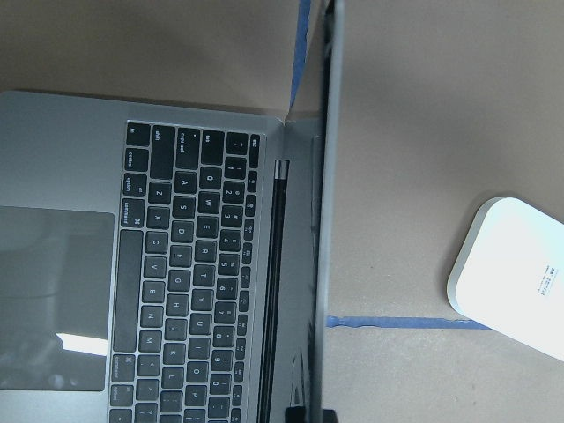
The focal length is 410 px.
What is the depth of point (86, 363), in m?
0.317
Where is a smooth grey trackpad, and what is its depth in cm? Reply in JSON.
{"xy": [55, 251], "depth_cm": 31.0}
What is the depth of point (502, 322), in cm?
38.4
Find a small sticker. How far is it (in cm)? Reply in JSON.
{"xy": [551, 270], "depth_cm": 38.9}
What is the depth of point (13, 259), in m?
0.306
